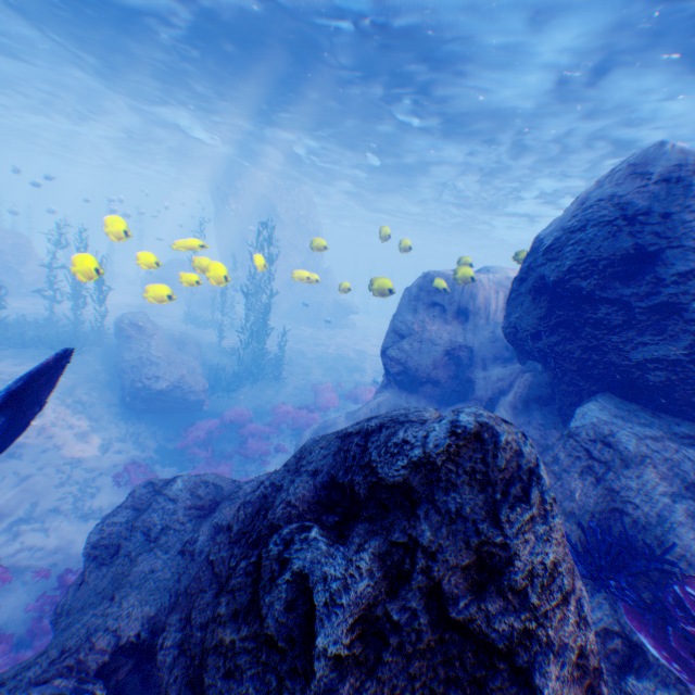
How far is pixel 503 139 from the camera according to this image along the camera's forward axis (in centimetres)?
1547

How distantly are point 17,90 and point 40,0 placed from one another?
14.5 meters

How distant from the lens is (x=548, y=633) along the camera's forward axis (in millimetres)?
1817

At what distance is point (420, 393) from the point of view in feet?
32.9

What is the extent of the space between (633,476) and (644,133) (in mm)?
14676

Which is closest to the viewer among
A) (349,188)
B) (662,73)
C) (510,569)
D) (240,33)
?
(510,569)

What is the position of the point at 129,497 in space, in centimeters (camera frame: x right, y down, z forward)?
(-354, 245, 566)

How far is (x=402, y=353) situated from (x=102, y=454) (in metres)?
10.6

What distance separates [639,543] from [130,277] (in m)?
48.7

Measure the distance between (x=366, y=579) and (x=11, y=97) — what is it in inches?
1396

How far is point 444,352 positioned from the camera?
32.1 ft

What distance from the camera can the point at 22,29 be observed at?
548 inches

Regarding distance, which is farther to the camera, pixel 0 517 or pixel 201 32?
pixel 201 32

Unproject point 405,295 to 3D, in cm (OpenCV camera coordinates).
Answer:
(175, -155, 1045)

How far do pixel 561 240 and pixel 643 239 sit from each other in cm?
105

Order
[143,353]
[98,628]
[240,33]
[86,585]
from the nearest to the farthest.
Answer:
[98,628] < [86,585] < [240,33] < [143,353]

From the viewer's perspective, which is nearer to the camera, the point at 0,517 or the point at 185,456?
the point at 0,517

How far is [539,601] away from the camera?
1851 mm

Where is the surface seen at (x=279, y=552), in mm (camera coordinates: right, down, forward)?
(-426, 1285, 2182)

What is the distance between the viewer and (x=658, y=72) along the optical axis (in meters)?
9.60

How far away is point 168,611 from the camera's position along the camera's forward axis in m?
3.27

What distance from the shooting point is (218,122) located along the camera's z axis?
794 inches

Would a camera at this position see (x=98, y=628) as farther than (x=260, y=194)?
No
